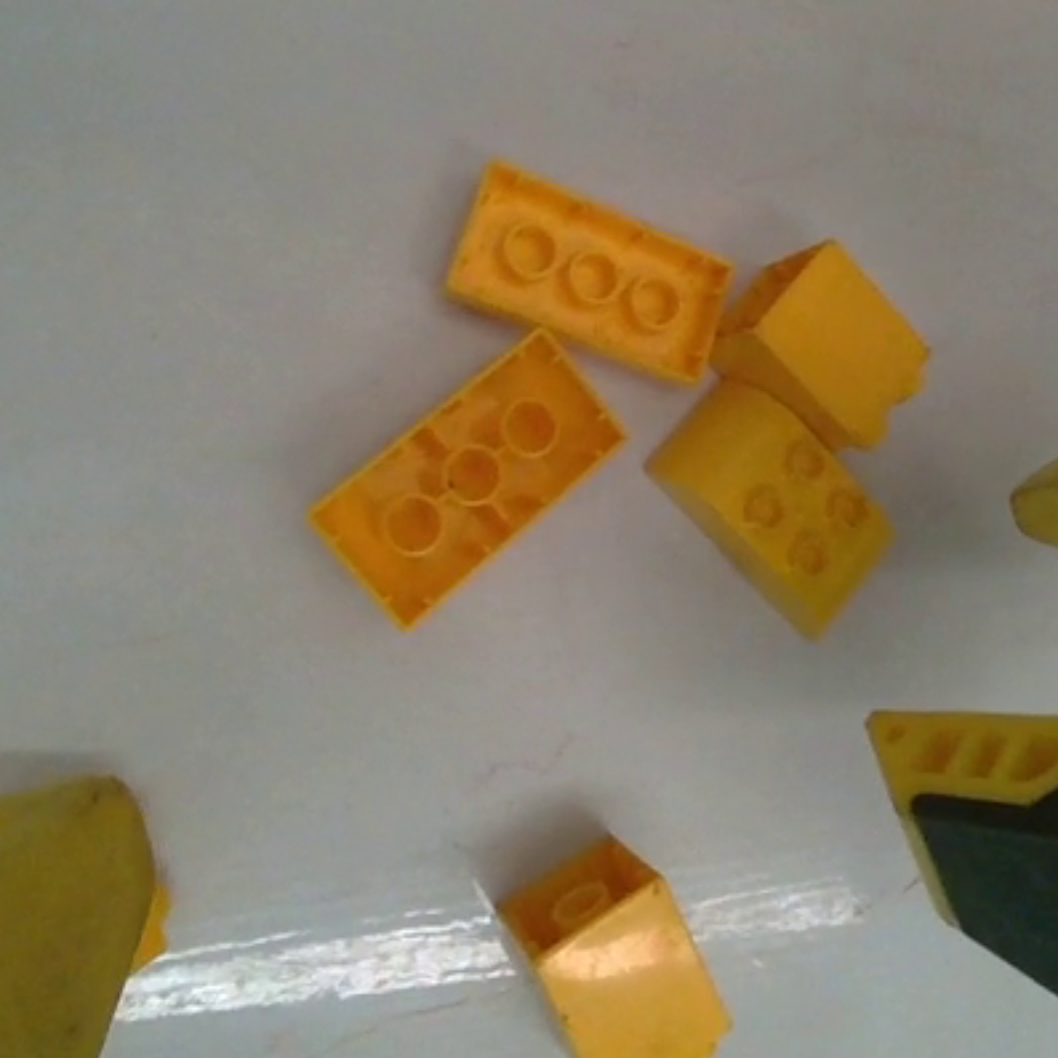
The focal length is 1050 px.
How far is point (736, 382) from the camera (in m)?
0.256
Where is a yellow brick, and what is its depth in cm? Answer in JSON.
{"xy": [742, 465], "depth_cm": 24.5}
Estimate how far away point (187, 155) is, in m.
0.220
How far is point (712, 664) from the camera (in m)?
0.259
